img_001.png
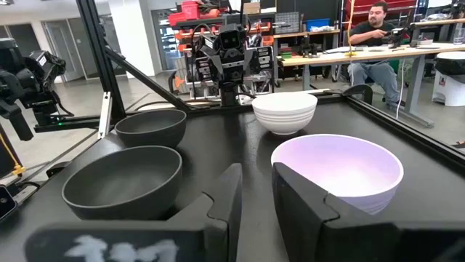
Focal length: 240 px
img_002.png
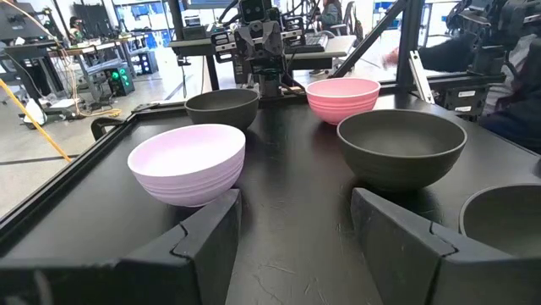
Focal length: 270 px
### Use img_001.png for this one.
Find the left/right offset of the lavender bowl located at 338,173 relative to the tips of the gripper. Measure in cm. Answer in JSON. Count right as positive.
{"right_cm": 13.8}

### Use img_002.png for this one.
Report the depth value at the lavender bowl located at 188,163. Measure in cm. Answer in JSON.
{"result_cm": 41.7}

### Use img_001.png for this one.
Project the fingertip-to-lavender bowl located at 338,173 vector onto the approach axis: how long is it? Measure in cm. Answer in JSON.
{"result_cm": 20.0}

